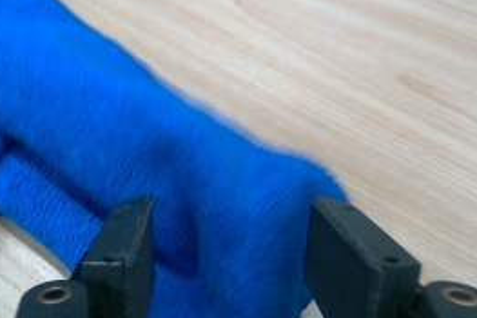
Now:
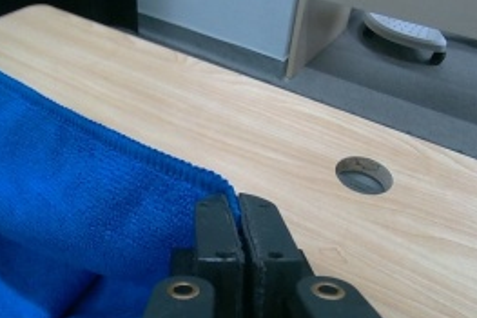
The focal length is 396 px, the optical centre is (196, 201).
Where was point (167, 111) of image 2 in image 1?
out of view
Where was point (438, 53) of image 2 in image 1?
out of view
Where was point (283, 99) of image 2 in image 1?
out of view
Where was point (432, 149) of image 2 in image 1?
out of view
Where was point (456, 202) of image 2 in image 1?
out of view
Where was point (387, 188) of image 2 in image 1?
out of view
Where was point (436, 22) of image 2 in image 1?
out of view
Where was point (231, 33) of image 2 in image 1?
out of view
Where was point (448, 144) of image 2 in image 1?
out of view
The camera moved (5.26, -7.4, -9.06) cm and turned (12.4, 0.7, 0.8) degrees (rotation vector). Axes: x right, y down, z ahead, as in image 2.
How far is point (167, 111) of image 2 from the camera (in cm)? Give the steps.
In image 1: out of view, so can't triangulate
Estimated depth ~ 41.5 cm
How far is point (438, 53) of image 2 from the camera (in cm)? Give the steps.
In image 1: out of view, so can't triangulate
Estimated depth ~ 163.9 cm
